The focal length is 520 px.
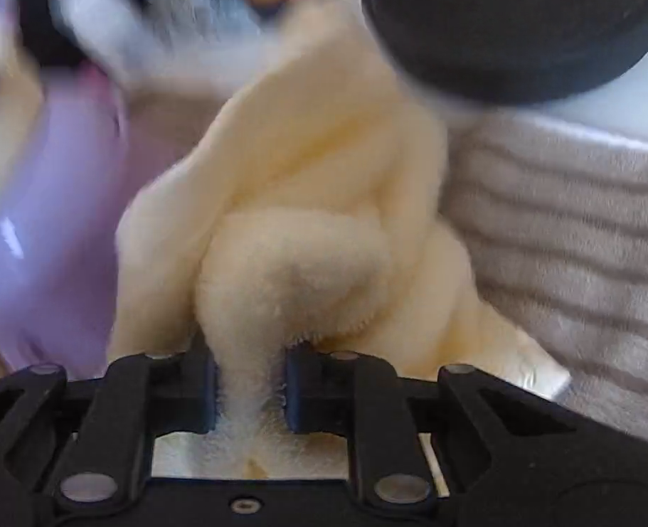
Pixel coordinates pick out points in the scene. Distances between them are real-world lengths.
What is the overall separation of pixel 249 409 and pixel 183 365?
19 mm

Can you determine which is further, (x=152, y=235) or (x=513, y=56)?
(x=513, y=56)

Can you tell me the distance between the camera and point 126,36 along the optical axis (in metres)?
0.334

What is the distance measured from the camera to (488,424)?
0.075m

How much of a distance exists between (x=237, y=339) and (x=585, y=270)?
12.9cm

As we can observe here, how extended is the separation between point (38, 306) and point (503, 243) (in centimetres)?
15.7

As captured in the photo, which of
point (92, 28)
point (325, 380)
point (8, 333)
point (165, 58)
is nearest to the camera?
point (325, 380)

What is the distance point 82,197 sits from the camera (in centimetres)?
12.3

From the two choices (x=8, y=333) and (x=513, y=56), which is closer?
(x=8, y=333)

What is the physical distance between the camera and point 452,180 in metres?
0.208

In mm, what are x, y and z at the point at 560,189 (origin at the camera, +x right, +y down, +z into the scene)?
(91, -26, 188)

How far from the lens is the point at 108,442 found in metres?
0.064

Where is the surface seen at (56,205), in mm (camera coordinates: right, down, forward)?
(-66, -14, 119)

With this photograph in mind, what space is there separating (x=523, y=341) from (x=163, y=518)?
14.3 centimetres

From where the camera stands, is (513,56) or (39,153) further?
(513,56)

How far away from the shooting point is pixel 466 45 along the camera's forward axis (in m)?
0.207

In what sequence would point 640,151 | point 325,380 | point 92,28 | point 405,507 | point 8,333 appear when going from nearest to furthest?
point 405,507, point 325,380, point 8,333, point 640,151, point 92,28

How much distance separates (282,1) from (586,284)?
9.76 inches

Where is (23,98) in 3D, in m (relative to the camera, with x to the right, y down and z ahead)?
(-0.075, -0.041, 0.114)

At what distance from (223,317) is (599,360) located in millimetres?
126

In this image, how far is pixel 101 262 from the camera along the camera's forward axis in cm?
13.4

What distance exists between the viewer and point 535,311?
0.571ft

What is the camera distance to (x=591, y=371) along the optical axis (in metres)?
0.157
